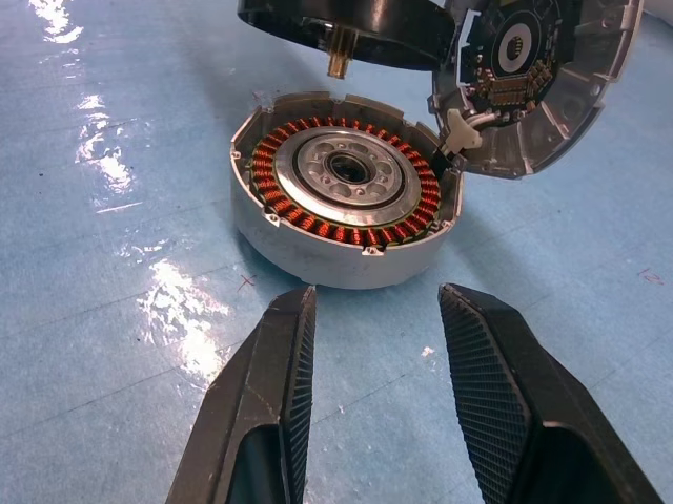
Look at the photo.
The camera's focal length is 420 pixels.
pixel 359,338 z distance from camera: 158mm.
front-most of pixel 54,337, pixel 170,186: Pixel 54,337.
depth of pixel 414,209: 169mm.
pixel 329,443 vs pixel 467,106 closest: Pixel 329,443.
